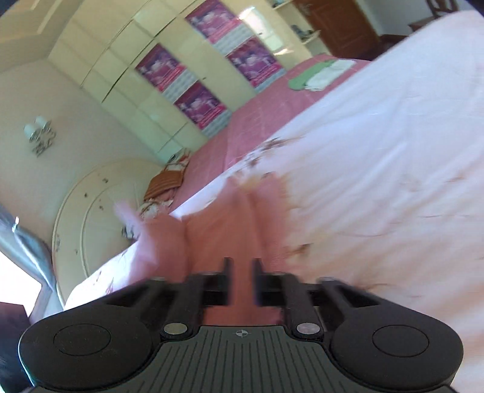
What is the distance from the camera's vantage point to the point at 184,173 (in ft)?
5.807

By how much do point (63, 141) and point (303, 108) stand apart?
1830mm

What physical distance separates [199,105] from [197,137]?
0.354 metres

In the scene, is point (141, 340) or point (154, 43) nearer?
point (141, 340)

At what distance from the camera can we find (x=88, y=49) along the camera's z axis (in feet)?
4.818

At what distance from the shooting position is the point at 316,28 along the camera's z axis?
183.5cm

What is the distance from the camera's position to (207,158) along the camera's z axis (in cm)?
159.2

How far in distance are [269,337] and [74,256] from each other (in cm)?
146.2

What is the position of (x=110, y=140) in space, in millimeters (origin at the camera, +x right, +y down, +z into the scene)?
(-1287, -670, 1844)

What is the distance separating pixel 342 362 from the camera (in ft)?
0.139

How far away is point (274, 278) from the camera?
96 millimetres

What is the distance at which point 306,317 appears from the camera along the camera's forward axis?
0.062 m

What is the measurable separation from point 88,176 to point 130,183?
1.344ft

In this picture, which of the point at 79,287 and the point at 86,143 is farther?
the point at 86,143

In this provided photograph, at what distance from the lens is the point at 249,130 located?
47.50 inches

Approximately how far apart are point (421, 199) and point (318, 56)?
1.718 meters

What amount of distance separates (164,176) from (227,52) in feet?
4.317

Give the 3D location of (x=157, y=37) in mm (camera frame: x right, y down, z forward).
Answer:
(-819, -1647, 1569)

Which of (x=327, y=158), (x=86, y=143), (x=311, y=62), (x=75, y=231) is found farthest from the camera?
(x=86, y=143)

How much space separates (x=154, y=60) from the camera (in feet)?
5.672

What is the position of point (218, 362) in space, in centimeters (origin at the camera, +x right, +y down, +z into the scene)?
(-0.6, 3.8, 4.6)

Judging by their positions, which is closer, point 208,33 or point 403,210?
point 403,210

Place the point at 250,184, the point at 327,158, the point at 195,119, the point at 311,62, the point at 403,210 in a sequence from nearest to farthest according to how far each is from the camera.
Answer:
1. the point at 403,210
2. the point at 327,158
3. the point at 250,184
4. the point at 311,62
5. the point at 195,119
